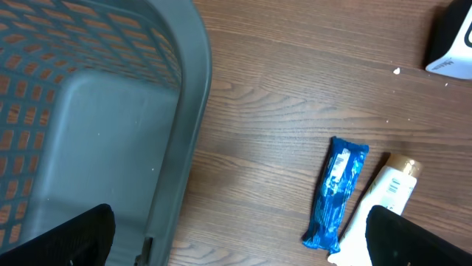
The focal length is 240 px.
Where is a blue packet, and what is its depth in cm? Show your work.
Location: (348, 154)
Opposite edges: (320, 247), (350, 142)
Size in pixels = √((350 − 320)² + (247 − 142)²) = 109 px
Actual size ≈ 17.9 cm
Depth = focal length × actual size ÷ size in pixels = 240 × 17.9 ÷ 109 = 39.4 cm
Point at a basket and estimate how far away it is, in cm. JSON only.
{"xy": [105, 60], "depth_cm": 33.0}
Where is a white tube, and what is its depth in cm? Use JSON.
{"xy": [389, 192], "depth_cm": 37.3}
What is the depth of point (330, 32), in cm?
41.6
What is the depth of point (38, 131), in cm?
37.1
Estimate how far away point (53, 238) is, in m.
0.067
